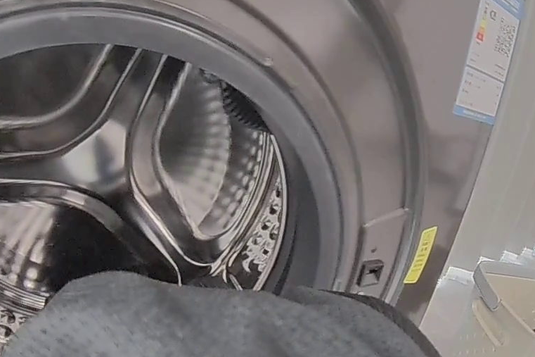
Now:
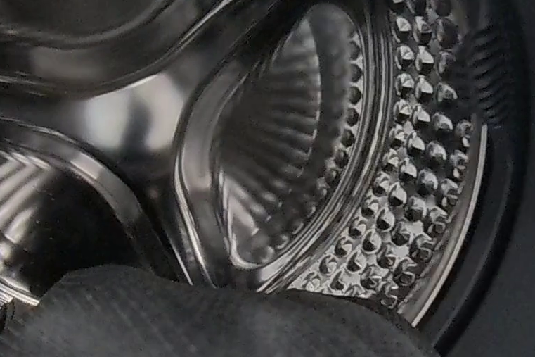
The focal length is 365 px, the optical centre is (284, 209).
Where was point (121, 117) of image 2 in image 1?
[91, 158]
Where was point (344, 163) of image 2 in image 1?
[259, 145]
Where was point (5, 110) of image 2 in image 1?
[7, 175]
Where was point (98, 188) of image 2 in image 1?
[87, 211]
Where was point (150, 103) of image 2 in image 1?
[108, 143]
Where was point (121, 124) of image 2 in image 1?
[91, 163]
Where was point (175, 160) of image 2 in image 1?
[130, 178]
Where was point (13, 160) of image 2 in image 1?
[22, 207]
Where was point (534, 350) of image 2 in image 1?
[316, 241]
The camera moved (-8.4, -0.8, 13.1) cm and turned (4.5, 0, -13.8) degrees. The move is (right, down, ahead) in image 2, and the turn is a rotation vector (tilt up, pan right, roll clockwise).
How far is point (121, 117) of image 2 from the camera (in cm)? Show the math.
In image 1: (91, 158)
Lens distortion: too large to triangulate
Depth ≈ 27.2 cm
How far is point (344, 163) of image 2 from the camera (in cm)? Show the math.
In image 1: (259, 145)
Lens distortion: small
With the camera's turn undone = (259, 145) rotated by (-4.5, 0, 13.8) degrees = (272, 170)
Parallax in x = 272 − 344 = -72 px
Pixels from centre = 272 − 284 = -12 px
Depth = (focal length × move right − pixels from centre × move ahead) ÷ parallax = (365 × (-8.4) − (-12) × 13.1) ÷ (-72) = (-3066 − (-157.2)) ÷ (-72) = -2908.8 ÷ (-72) = 40.4 cm
